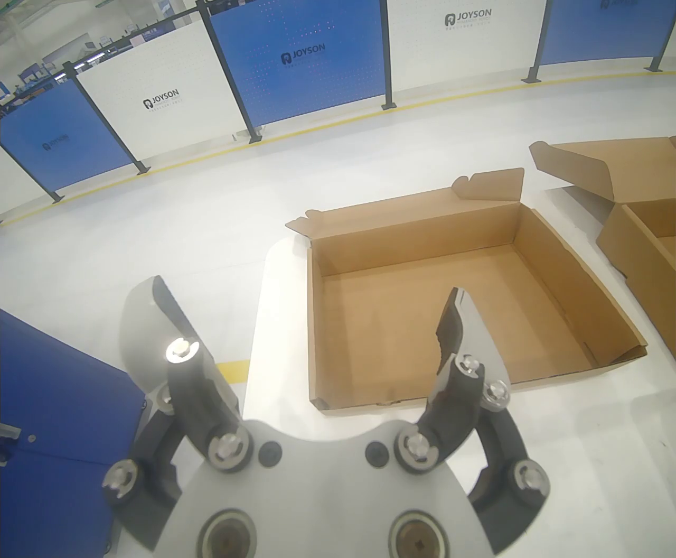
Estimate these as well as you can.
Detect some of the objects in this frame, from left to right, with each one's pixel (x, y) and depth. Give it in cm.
- white partition panel: [171, 91]; 258.8 cm
- blue partition panel: [285, 58]; 241.1 cm
- open cardboard box: [382, 275]; 39.8 cm
- white partition panel: [432, 42]; 232.5 cm

